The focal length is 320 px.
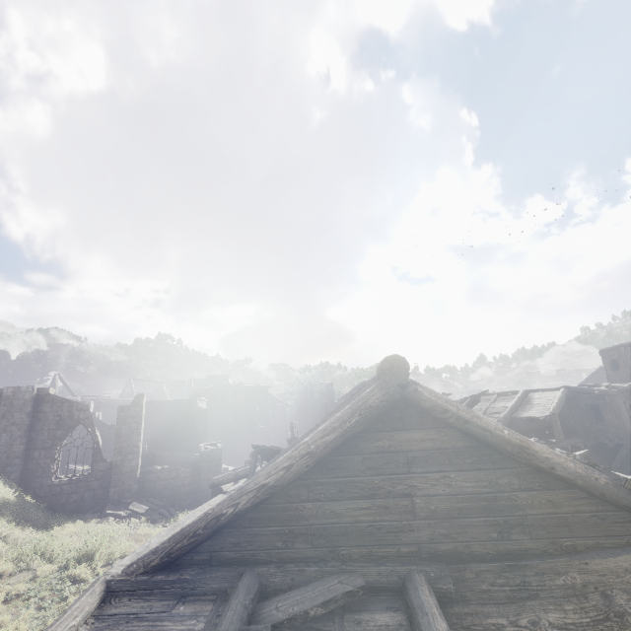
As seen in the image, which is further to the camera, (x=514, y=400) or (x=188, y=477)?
(x=514, y=400)

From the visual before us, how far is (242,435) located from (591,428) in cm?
3518

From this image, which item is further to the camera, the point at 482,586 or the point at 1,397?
the point at 1,397

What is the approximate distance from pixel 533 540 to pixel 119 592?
18.9 feet

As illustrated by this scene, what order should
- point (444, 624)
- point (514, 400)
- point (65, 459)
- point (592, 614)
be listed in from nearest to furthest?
point (444, 624) < point (592, 614) < point (514, 400) < point (65, 459)

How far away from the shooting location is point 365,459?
467 cm

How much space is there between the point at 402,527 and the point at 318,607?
1462mm

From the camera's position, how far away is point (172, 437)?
36.2 meters

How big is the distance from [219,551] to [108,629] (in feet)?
4.65

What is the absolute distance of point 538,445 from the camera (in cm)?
446

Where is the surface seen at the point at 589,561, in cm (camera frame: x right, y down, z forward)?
(354, 319, 409)

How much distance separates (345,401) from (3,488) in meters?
16.0

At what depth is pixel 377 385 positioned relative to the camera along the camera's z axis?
4.75 meters

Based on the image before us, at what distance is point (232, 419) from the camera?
40531 mm

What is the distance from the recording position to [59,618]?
13.0ft

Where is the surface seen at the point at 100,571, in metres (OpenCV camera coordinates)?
(-6.85, 8.13, 10.03)

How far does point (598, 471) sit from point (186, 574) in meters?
6.00

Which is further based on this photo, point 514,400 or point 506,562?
point 514,400

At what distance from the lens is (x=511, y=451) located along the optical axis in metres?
4.41

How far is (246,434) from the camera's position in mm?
43844

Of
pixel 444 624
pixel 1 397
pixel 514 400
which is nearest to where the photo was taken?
pixel 444 624

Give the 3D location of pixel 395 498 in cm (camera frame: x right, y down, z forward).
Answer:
(115, 263, 453)

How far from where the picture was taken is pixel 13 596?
30.6 ft
